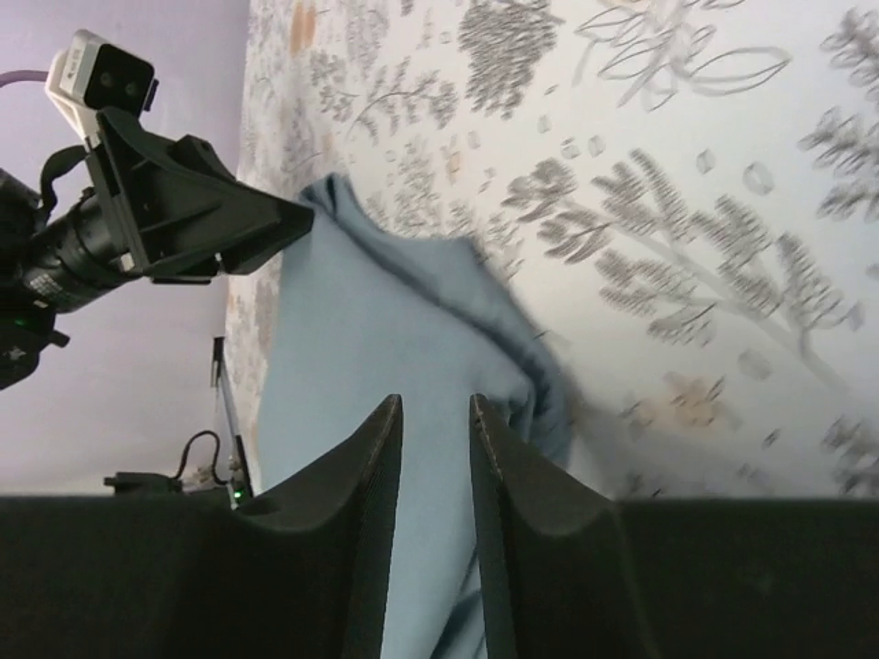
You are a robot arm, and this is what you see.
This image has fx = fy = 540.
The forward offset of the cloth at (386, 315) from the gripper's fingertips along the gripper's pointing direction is 0.078m.
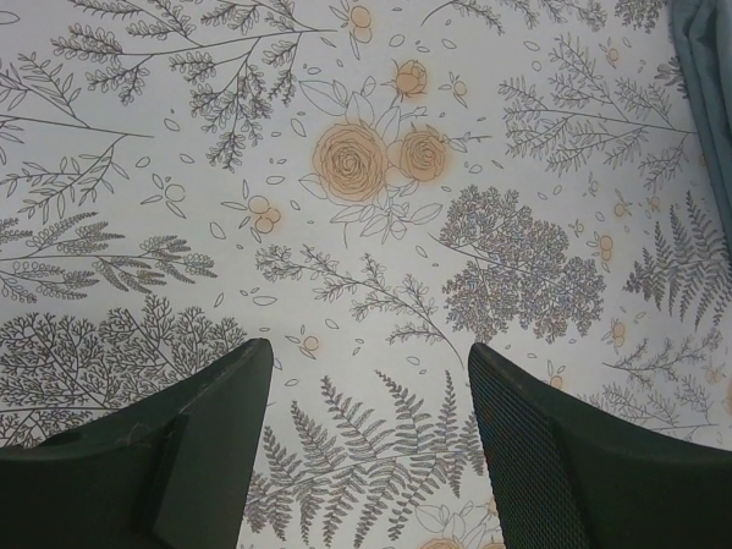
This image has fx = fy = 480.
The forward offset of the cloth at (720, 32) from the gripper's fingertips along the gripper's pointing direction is 0.245m.
